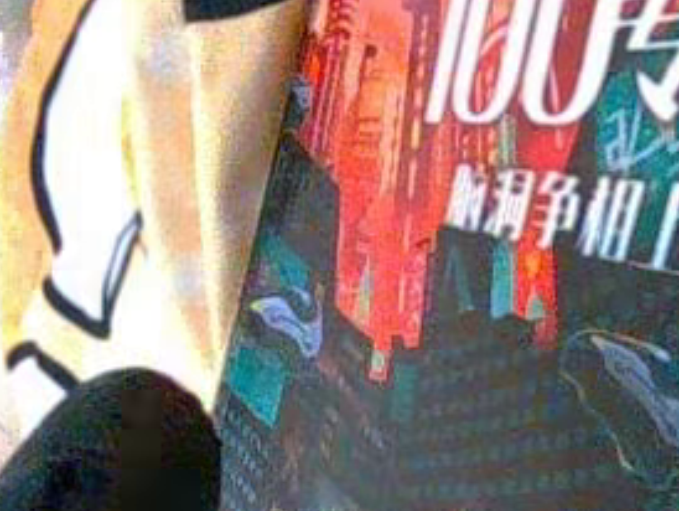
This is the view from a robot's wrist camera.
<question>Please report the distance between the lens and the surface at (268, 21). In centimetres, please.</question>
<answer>Looks like 21.2 centimetres.</answer>
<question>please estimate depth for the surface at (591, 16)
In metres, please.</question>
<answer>About 0.115 metres from the camera.</answer>
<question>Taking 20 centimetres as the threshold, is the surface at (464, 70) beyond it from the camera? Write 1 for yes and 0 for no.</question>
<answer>0</answer>
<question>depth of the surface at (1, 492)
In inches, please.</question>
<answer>Somewhere near 2.9 inches.</answer>
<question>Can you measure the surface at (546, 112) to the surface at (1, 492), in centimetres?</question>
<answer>approx 7.4 centimetres</answer>
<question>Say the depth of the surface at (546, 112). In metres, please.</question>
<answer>The surface at (546, 112) sits about 0.119 metres away.</answer>
